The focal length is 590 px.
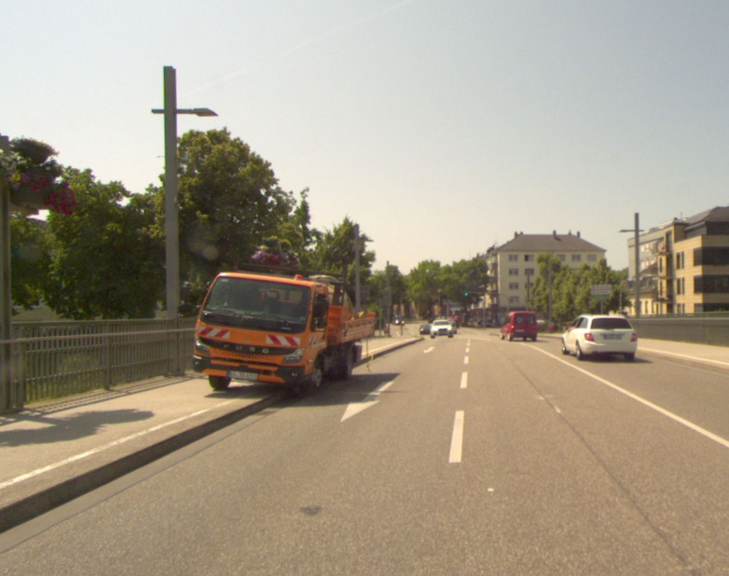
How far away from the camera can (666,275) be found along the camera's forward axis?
197 feet

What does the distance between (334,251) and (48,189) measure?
36.4 m

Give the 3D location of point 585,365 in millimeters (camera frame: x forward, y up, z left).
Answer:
(16367, -2299, -6610)

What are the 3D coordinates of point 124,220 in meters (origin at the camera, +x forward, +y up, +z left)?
(47.72, 4.72, 16.30)

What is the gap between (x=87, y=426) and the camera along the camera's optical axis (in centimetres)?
930

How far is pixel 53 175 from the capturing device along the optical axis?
10516mm

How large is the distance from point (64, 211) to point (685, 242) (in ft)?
189

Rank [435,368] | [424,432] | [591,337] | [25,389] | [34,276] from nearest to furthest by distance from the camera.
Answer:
[424,432]
[25,389]
[591,337]
[435,368]
[34,276]

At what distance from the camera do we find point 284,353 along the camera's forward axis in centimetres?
1070

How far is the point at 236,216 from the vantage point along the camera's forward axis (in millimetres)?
45026

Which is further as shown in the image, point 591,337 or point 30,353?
point 591,337

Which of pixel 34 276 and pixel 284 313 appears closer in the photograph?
pixel 284 313

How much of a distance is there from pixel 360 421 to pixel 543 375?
666 centimetres

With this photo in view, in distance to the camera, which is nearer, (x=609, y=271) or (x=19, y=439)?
(x=19, y=439)

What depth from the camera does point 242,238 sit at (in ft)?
148

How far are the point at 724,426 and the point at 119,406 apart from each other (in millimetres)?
9689

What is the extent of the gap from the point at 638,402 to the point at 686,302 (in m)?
52.6

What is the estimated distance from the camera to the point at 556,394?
35.7 ft

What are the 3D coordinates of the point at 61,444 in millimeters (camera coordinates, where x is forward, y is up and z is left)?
(8153, -1917, 3509)

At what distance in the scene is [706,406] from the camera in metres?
8.81

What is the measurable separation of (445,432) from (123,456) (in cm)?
375

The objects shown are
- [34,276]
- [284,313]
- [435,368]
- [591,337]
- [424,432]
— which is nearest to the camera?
[424,432]

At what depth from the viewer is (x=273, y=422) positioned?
9610 mm
